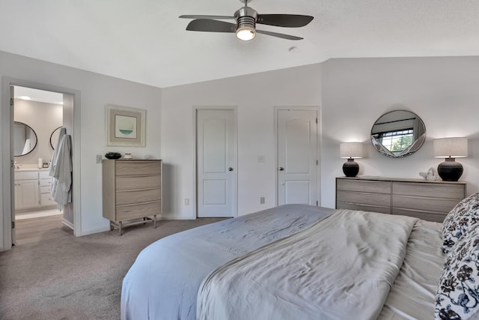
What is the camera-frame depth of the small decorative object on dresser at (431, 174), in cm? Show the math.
Opposite edges: (418, 174), (438, 174)
Real size across the view: about 23.5 cm
Size in pixels = 438 - 418 = 20 px
Focal length: about 240 px
Depth = focal length * real size / size in pixels = 240 * 23.5 / 20 = 282.0 cm
